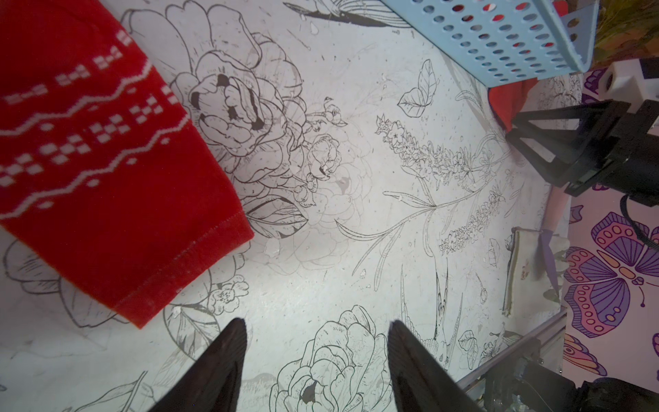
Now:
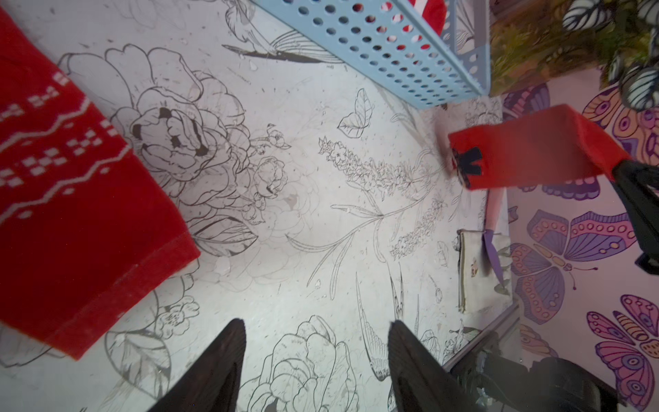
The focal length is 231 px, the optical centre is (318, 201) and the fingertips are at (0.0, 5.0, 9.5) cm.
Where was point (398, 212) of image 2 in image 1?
[452, 204]
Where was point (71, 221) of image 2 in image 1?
[134, 193]
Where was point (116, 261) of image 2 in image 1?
[175, 237]
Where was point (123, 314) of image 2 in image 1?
[181, 290]
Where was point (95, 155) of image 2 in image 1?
[156, 124]
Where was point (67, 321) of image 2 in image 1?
[132, 292]
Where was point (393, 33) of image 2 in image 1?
out of view
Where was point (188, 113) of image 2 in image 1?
[245, 82]
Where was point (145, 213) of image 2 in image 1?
[202, 189]
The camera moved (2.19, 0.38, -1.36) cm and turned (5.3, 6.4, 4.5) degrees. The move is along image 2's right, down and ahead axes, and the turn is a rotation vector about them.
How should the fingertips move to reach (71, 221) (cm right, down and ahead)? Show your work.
In image 1: (134, 193)
Lens distortion: small
Without the rotation = (134, 193) rotated by (-5.3, -6.4, -4.5) degrees = (87, 232)
Shift in x = 87 - 71 = 16 px
Pixels from centre = 87 - 318 = -231 px
Depth = (focal length · move right - pixels from centre · move ahead) / shift = (231 · 2.19 - (-231) · (-1.36)) / 16 = (505.89 - 314.16) / 16 = 191.73 / 16 = 12.0 cm
Right of the camera = (x - centre x) · depth / focal length = (71 - 318) · 12.0 / 231 = -12.8 cm
Down from the camera = (y - centre y) · depth / focal length = (221 - 201) · 12.0 / 231 = 1.0 cm
Offset = (right, down, depth) - fingertips = (-12.8, 1.0, 12.0) - (0.0, 5.0, 9.5) = (-12.8, -4.0, 2.5) cm
Between the fingers? no
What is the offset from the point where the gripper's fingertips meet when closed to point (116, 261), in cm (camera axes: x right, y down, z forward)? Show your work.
In image 1: (175, 237)
Lens distortion: small
Without the rotation = (175, 237) rotated by (-5.3, -6.4, -4.5) degrees = (137, 277)
Shift in x = 137 - 116 = 21 px
Pixels from centre = 137 - 318 = -181 px
Depth = (focal length · move right - pixels from centre · move ahead) / shift = (231 · 2.19 - (-181) · (-1.36)) / 21 = (505.89 - 246.16) / 21 = 259.73 / 21 = 12.4 cm
Right of the camera ≈ -10.8 cm
Down from the camera ≈ 3.0 cm
Offset = (right, down, depth) - fingertips = (-10.8, 3.0, 12.4) - (0.0, 5.0, 9.5) = (-10.8, -2.0, 2.9) cm
Between the fingers? no
